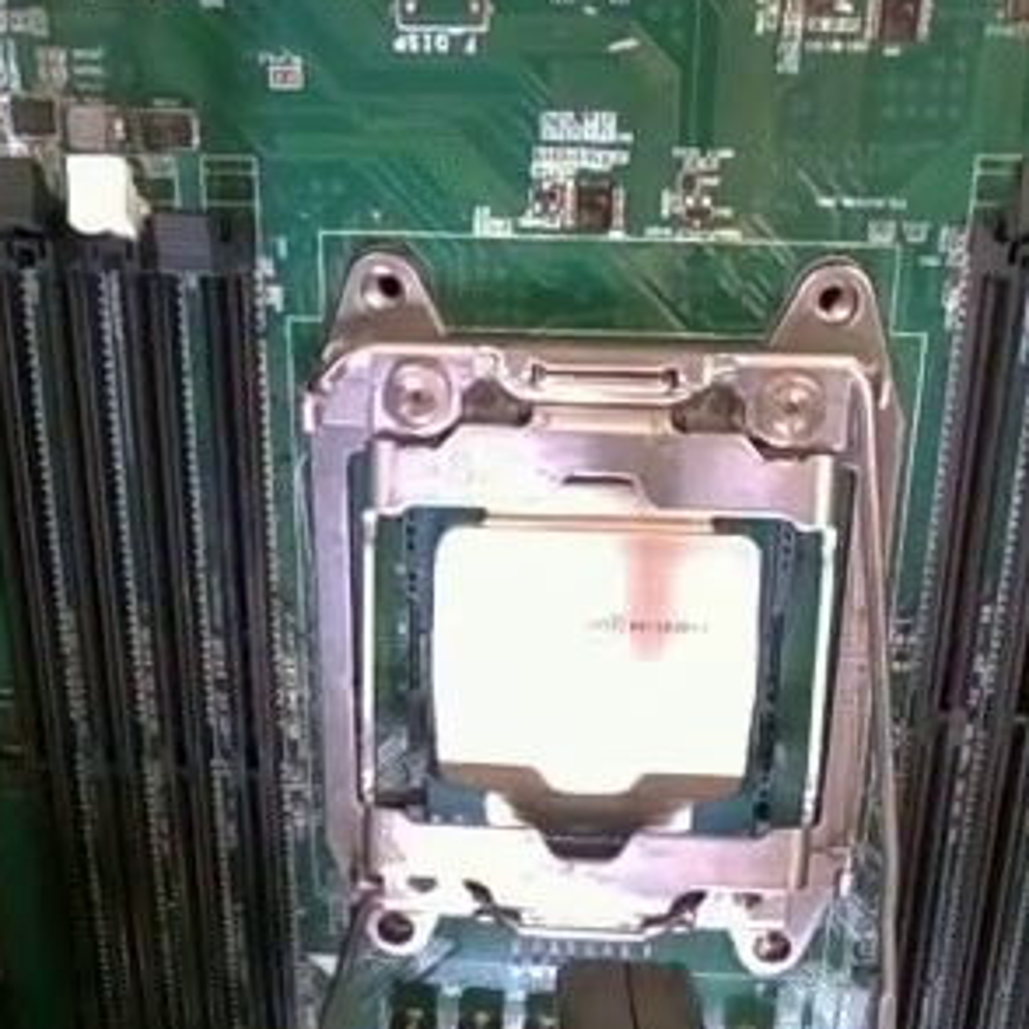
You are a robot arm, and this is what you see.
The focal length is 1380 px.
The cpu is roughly forty-three millimetres across.
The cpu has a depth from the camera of one hundred eighty-one millimetres.
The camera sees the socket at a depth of one hundred seventy-one millimetres.
